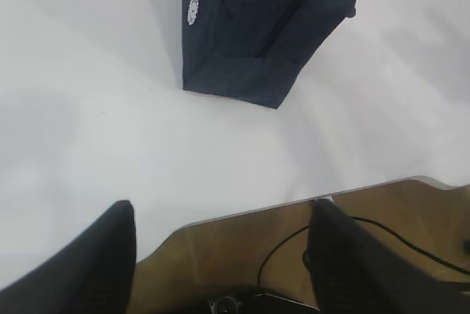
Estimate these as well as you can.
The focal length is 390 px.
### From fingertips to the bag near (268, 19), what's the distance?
257 mm.

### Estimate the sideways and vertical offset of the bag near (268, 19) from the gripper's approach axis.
Right by 42 mm / up by 36 mm.

